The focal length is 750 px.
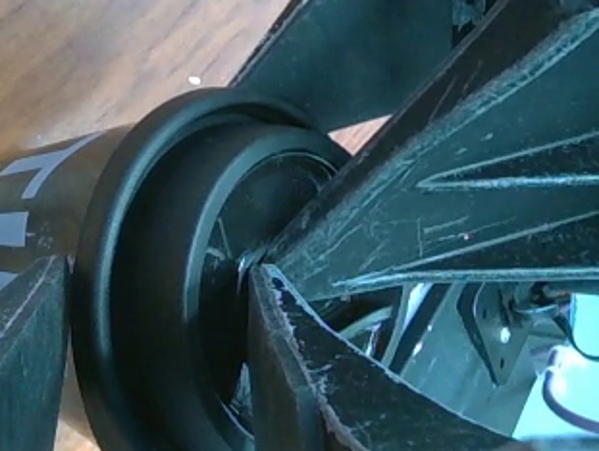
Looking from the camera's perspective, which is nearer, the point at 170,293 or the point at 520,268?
the point at 170,293

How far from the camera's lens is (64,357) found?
13.1cm

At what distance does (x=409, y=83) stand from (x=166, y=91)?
10.3cm

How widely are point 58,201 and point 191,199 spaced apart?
1.41 inches

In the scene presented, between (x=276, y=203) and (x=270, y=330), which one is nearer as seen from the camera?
(x=270, y=330)

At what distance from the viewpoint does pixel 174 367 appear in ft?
0.44

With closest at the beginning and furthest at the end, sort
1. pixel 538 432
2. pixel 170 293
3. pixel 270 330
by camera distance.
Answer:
pixel 270 330, pixel 170 293, pixel 538 432

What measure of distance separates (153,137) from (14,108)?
0.10m

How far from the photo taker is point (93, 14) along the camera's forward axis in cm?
23.9

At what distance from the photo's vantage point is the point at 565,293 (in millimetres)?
510

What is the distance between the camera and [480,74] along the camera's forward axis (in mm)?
133

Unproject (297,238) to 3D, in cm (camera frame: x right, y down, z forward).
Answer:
(-0.1, 0.2, 14.9)

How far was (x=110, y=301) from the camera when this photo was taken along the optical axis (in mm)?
136

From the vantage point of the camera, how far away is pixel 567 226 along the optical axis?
0.17 meters

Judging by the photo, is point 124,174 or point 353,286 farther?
point 353,286

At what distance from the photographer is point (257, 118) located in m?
0.17

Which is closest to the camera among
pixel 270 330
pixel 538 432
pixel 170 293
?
pixel 270 330

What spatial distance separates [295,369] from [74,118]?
0.547ft

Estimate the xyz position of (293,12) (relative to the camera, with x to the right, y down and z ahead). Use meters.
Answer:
(-0.001, -0.050, 0.175)

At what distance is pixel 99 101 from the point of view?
24.3cm

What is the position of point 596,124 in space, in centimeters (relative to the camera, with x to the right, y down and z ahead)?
(5.7, -2.0, 15.2)

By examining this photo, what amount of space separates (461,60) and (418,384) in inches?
12.03

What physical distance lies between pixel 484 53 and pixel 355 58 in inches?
2.29
